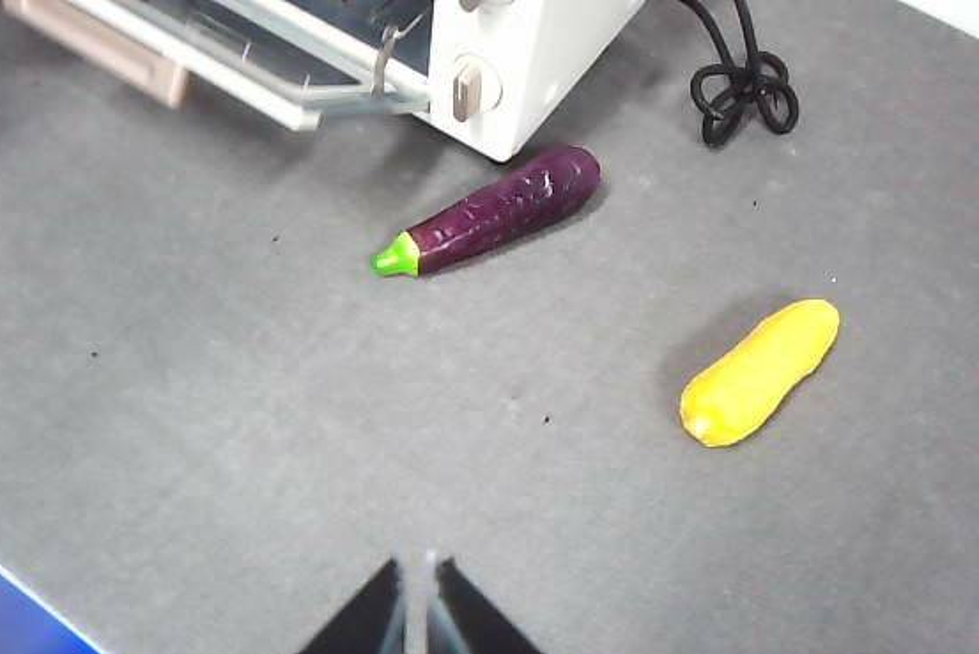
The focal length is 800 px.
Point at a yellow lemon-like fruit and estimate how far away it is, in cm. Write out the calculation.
Position in the image: (728, 399)
Edge pixels: (739, 342), (784, 397)
Apparent size = sqrt((784 - 739)**2 + (397 - 342)**2) = 71 px
Actual size ~ 4.1 cm
Depth = focal length * actual size / apparent size = 800 * 4.1 / 71 = 46.2 cm
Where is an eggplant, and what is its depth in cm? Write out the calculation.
Position in the image: (547, 190)
Edge pixels: (398, 273), (595, 161)
Apparent size = sqrt((595 - 398)**2 + (273 - 161)**2) = 227 px
Actual size ~ 15.1 cm
Depth = focal length * actual size / apparent size = 800 * 15.1 / 227 = 53.2 cm
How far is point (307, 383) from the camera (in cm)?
48.2
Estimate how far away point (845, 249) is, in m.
0.556
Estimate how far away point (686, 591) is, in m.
0.443
